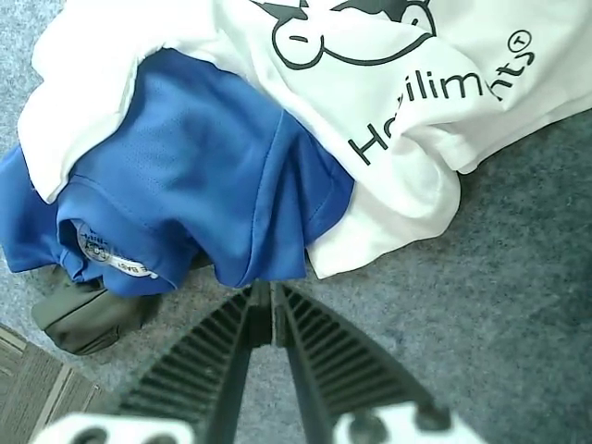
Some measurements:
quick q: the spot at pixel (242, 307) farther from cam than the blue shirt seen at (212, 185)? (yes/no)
No
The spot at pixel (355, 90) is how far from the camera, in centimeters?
~22.4 cm
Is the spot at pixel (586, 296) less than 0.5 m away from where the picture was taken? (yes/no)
Yes
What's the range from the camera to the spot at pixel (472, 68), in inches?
~8.4 in
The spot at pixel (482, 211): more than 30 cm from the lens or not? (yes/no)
No
